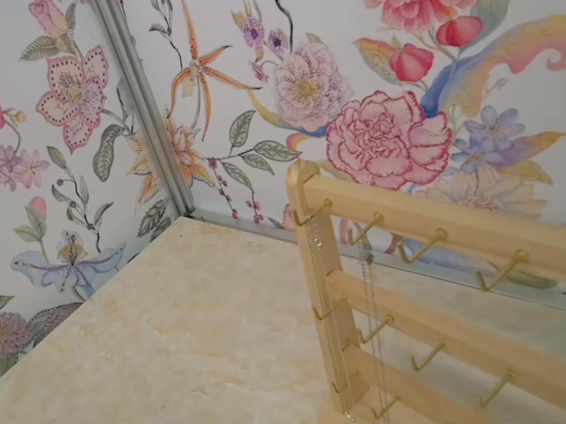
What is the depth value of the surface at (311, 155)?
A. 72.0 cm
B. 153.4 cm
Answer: A
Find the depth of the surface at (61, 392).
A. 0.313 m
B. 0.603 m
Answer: B
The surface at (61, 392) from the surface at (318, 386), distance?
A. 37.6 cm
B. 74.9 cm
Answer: A
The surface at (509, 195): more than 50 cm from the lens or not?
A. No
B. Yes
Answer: B
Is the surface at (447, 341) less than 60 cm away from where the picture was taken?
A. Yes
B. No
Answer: A
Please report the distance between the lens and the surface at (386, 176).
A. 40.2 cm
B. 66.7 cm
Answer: B
